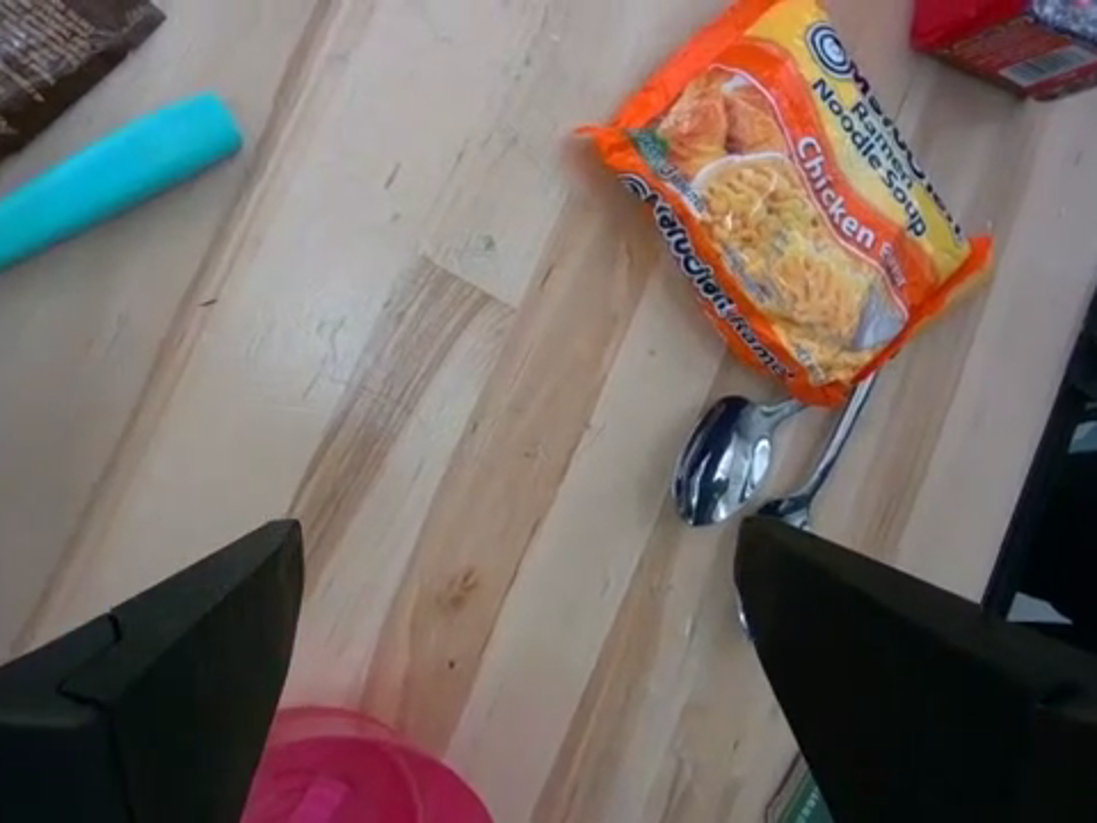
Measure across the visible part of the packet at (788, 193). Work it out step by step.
Actual size ≈ 13.6 cm
Edges: (683, 46), (897, 346)
Size in the image = sqrt((897 - 683)^2 + (346 - 46)^2) = 369 px
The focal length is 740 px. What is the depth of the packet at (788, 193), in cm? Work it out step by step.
Depth = focal length * actual size / size in the image = 740 * 13.6 / 369 = 27.3 cm
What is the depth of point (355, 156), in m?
0.239
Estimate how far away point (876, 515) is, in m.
0.323
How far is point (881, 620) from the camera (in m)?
0.075
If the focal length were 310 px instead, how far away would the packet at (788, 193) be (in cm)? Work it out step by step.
Depth = focal length * actual size / size in the image = 310 * 13.6 / 369 = 11.4 cm
